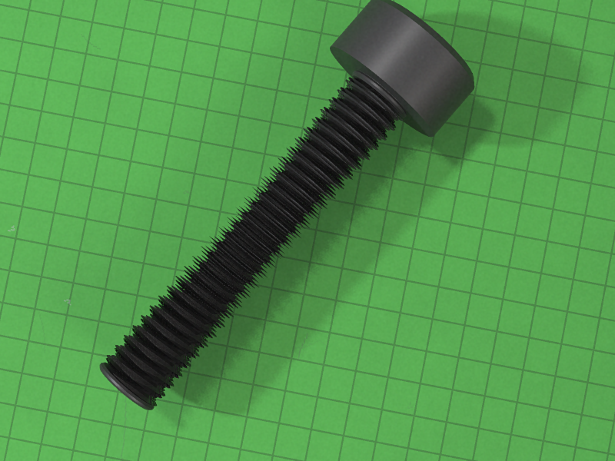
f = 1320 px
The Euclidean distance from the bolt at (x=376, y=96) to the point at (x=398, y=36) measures 0.018 m.
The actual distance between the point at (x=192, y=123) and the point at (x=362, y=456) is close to 0.109 m.
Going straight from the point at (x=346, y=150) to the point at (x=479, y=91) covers 0.051 m.
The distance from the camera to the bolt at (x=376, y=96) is 0.358 m.
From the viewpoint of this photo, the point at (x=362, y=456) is 0.382 m away.
